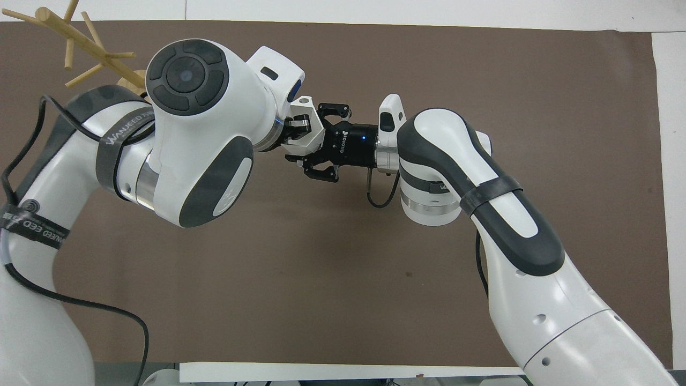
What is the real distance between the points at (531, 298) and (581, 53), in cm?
78.6
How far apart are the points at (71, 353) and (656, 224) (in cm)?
109.9
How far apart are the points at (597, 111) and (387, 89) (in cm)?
50.8
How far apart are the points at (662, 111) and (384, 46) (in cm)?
68.5
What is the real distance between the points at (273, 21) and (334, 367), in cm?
82.4
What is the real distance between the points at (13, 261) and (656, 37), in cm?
126.5
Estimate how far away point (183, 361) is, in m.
0.811
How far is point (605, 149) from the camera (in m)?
0.861
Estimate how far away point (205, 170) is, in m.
0.337
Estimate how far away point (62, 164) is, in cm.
33.9
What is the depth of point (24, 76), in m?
0.880
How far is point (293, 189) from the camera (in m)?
0.848
